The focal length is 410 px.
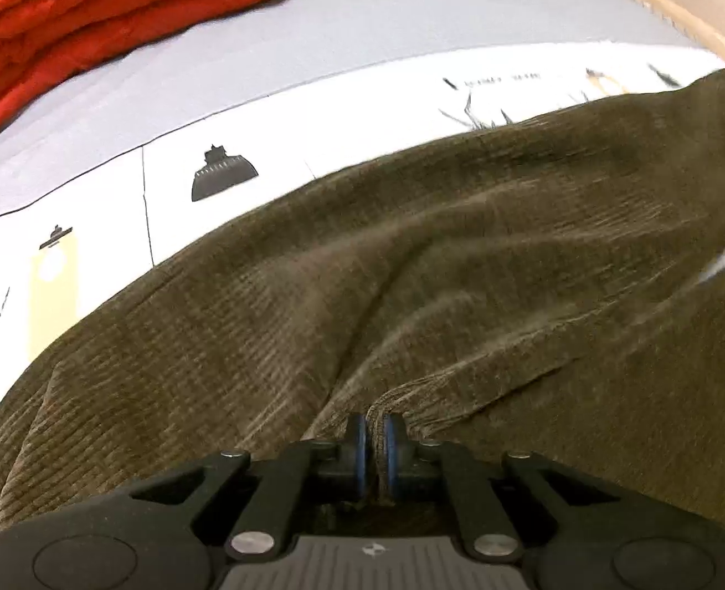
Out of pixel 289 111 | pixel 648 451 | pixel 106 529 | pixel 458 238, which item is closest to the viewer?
pixel 106 529

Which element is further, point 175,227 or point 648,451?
point 175,227

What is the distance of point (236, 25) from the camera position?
492 millimetres

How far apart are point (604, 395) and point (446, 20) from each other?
1.707ft

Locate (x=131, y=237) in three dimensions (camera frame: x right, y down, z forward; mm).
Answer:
(-182, -48, 287)

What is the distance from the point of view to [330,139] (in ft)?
1.088

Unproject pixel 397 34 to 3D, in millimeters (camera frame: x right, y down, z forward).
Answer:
(41, -328, 443)

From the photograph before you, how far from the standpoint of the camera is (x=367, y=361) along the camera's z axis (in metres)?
0.200

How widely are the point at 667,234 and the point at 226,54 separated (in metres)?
0.513

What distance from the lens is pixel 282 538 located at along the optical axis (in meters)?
0.060

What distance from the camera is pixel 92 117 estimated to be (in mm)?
394

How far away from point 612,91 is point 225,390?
511 mm

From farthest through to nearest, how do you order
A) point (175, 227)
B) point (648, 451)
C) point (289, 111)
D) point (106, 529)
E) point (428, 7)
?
1. point (428, 7)
2. point (289, 111)
3. point (175, 227)
4. point (648, 451)
5. point (106, 529)

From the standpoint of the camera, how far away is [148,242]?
0.929 ft

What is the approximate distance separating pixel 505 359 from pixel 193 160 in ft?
0.980

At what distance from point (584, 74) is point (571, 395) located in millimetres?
428

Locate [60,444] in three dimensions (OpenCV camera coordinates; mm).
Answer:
(-171, 80, 174)

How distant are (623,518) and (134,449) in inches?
8.40

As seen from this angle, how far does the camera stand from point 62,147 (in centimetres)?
36.9

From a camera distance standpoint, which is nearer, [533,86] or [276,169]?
[276,169]

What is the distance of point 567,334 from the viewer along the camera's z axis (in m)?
0.200

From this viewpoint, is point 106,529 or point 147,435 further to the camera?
point 147,435

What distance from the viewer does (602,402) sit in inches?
7.21
